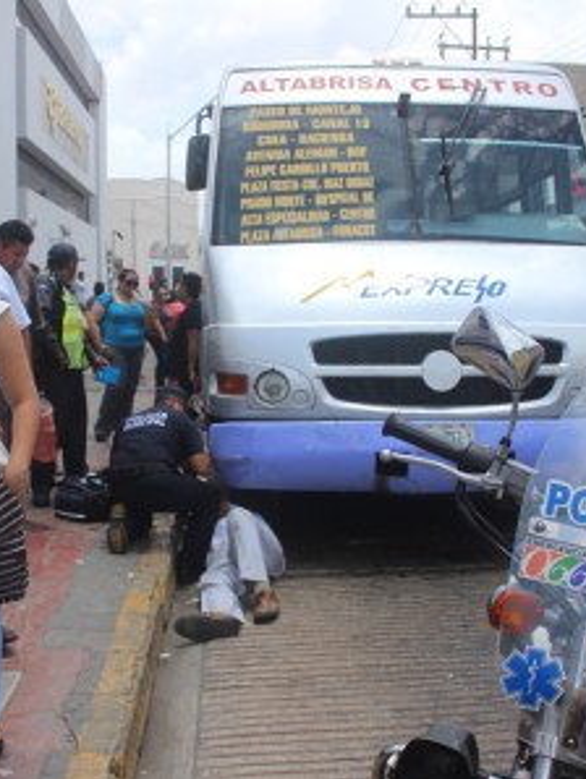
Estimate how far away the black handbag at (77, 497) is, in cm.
693.2
